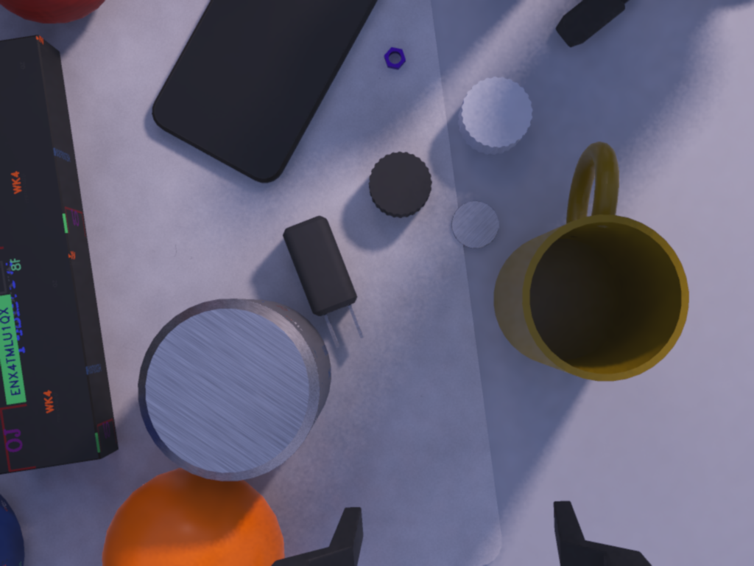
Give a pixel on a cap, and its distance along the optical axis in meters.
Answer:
(495,115), 0.533 meters

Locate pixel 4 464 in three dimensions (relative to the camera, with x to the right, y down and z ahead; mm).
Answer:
(-175, 85, 519)

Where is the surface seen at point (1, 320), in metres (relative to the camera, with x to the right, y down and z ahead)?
(-0.176, 0.018, 0.520)

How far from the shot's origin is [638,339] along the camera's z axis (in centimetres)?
49.1

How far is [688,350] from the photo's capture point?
556 mm

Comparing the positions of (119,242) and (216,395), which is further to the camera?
(119,242)

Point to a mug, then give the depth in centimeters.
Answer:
[594, 285], 55.3 centimeters

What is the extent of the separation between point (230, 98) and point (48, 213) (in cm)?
10.5

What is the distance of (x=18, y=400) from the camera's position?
1.704 feet

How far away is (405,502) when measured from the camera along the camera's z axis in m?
0.554

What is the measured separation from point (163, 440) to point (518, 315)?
0.504ft

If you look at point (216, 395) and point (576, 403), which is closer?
point (216, 395)

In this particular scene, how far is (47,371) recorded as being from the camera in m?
0.520

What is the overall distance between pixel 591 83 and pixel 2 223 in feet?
0.971

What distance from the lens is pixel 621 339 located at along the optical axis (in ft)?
1.716

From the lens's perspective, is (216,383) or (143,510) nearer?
(216,383)

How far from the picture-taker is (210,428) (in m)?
0.445

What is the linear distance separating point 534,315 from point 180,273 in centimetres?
17.9

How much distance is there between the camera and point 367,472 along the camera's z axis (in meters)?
0.554
